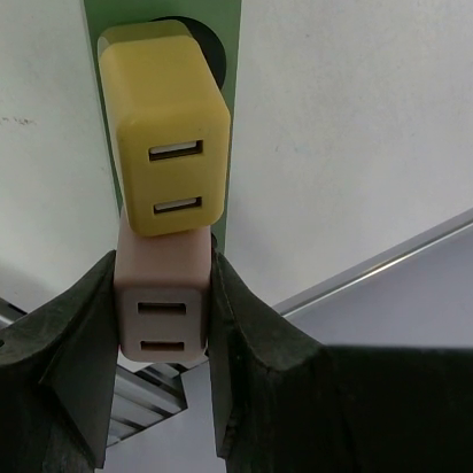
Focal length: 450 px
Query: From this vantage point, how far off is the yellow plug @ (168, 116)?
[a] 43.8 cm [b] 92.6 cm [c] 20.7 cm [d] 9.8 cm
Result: d
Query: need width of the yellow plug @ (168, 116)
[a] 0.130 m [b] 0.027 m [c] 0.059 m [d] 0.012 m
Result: b
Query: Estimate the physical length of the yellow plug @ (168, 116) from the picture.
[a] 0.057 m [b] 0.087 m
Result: a
